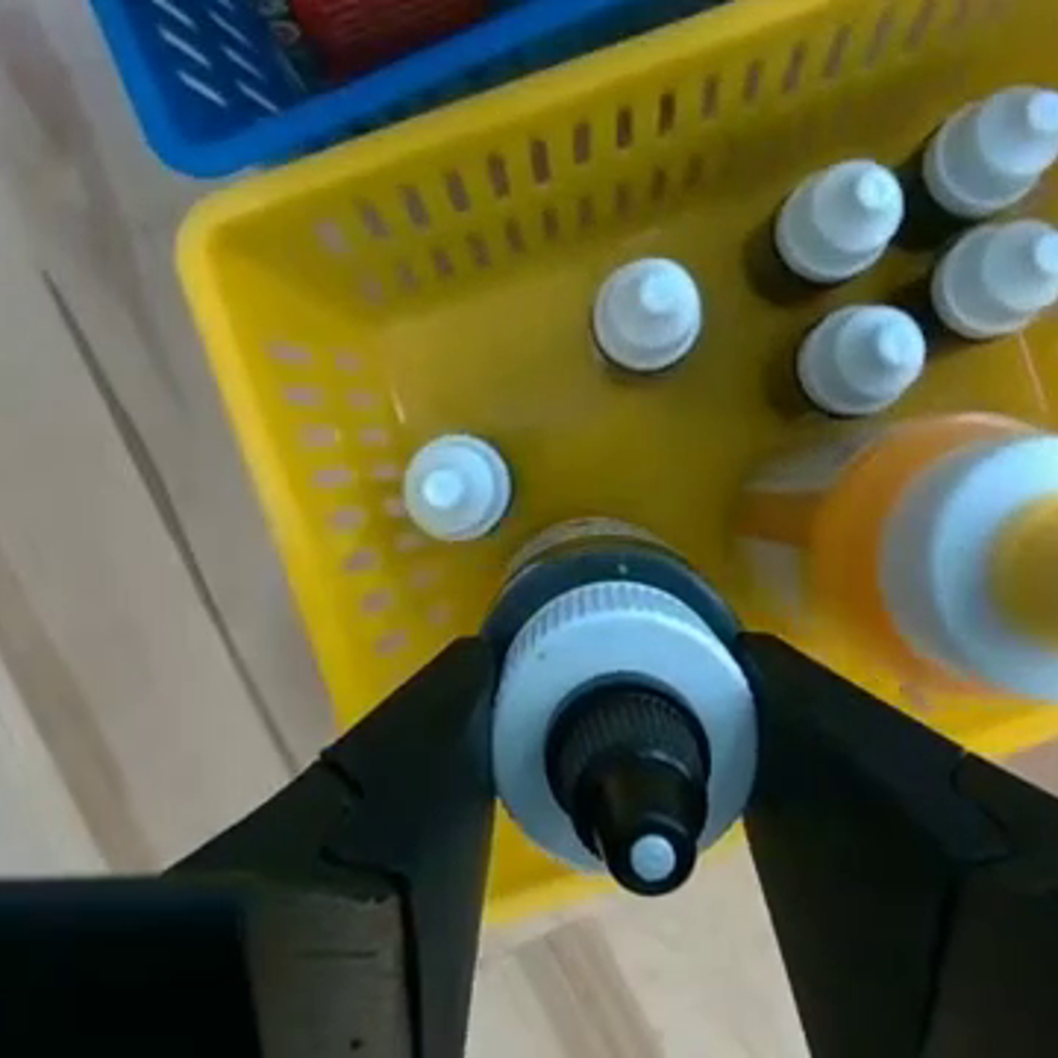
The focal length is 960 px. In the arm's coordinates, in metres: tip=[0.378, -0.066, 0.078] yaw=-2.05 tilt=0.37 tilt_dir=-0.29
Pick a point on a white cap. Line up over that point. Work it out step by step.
White cap: at (524, 700)
Spot straight below the gripper: (634, 687)
Error right in the image ≈ -0.011 m
Error up in the image ≈ 0.002 m
Image right, in the arm's axes = (cos(yaw), sin(yaw)) = (cos(-2.05), sin(-2.05)) = (-0.461, -0.887)
Image up, in the arm's axes = (-sin(yaw), cos(yaw)) = (0.887, -0.461)
Move = error right · image right + error up · image up = -0.011 · (-0.461, -0.887) + 0.002 · (0.887, -0.461) = (0.007, 0.009) m
Goal = tip + move = (0.378, -0.066) + (0.007, 0.009) = (0.385, -0.057) m
Distance to move = √(0.007² + 0.009²) = 0.011 m
Lined up before moving (within 0.02 m)? 0.011 < 0.02, so yes
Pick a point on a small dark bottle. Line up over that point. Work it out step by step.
Small dark bottle: at (618, 721)
Spot straight below the gripper: (634, 687)
Error right in the image ≈ -0.002 m
Error up in the image ≈ 0.001 m
Image right, in the arm's axes = (cos(yaw), sin(yaw)) = (cos(-2.05), sin(-2.05)) = (-0.461, -0.887)
Image up, in the arm's axes = (-sin(yaw), cos(yaw)) = (0.887, -0.461)
Move = error right · image right + error up · image up = -0.002 · (-0.461, -0.887) + 0.001 · (0.887, -0.461) = (0.002, 0.001) m
Goal = tip + move = (0.378, -0.066) + (0.002, 0.001) = (0.380, -0.065) m
Distance to move = √(0.002² + 0.001²) = 0.002 m
Lined up before moving (within 0.02 m)? 0.002 < 0.02, so yes
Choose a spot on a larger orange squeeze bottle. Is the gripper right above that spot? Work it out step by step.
Larger orange squeeze bottle: at (1018, 559)
Spot straight below the gripper: (634, 687)
Error right in the image ≈ 0.036 m
Error up in the image ≈ 0.015 m
Image right, in the arm's axes = (cos(yaw), sin(yaw)) = (cos(-2.05), sin(-2.05)) = (-0.461, -0.887)
Image up, in the arm's axes = (-sin(yaw), cos(yaw)) = (0.887, -0.461)
Move = error right · image right + error up · image up = 0.036 · (-0.461, -0.887) + 0.015 · (0.887, -0.461) = (-0.003, -0.039) m
Goal = tip + move = (0.378, -0.066) + (-0.003, -0.039) = (0.375, -0.105) m
Distance to move = √((-0.003)² + (-0.039)²) = 0.039 m
Lined up (within 0.02 m)? 0.039 ≥ 0.02, so no
